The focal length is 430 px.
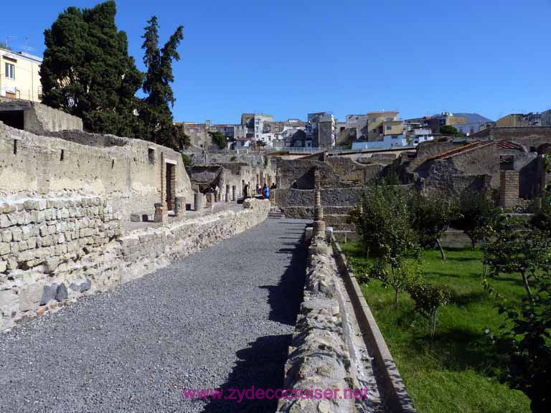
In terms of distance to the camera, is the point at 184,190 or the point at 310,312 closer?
the point at 310,312

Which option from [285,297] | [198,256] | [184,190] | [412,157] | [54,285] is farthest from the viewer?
[412,157]

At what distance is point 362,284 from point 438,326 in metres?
2.38

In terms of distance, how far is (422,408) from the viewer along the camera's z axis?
13.6 feet

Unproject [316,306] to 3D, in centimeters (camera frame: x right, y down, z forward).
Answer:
(41, 102, 436)

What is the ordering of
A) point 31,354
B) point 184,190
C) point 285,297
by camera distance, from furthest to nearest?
point 184,190
point 285,297
point 31,354

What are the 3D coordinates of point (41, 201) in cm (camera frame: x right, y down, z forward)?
(-289, -6, 529)

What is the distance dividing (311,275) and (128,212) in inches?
570

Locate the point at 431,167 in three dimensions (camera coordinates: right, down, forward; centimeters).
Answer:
(1112, -279, 3047)

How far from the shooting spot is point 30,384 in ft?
11.2

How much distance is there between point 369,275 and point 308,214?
61.4 ft

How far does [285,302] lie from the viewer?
6.29 meters

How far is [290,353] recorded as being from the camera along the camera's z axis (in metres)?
3.29

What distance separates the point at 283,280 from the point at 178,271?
81.9 inches

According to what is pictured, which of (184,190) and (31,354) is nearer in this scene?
(31,354)

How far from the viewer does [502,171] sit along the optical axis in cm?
2577

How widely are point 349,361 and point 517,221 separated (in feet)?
19.3

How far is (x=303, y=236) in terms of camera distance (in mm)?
15969

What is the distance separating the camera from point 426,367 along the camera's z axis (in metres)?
5.42

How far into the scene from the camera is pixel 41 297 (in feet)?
16.6

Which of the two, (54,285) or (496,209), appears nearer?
(54,285)

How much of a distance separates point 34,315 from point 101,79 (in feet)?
85.6

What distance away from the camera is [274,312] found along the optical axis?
5773mm
